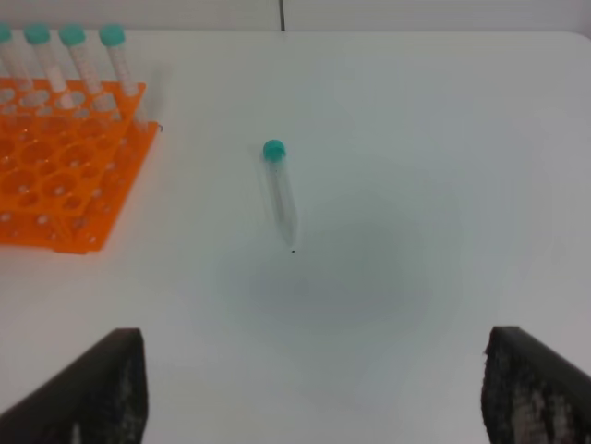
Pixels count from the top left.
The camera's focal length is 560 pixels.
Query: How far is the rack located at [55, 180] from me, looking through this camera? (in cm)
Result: about 46.2 centimeters
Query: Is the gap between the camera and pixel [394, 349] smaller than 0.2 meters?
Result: no
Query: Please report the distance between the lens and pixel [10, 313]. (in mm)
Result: about 442 millimeters
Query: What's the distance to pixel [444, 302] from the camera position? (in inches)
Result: about 17.0 inches
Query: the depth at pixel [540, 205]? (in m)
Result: about 0.495 meters
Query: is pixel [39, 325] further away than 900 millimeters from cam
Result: no
